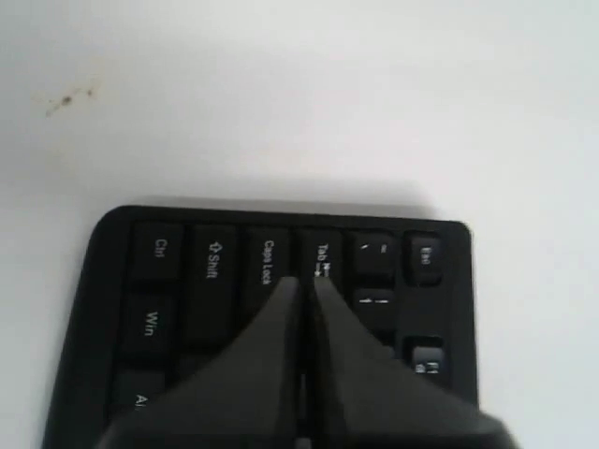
From the viewpoint of this photo, the surface at (591, 356) is 19cm away.
As the crow flies, the surface at (591, 356) to the surface at (328, 42) is 17cm.
Subtracting the depth of the surface at (397, 302) from that of the surface at (91, 29) gives 3cm.
The estimated depth of the surface at (193, 264) from the camera is 16cm.
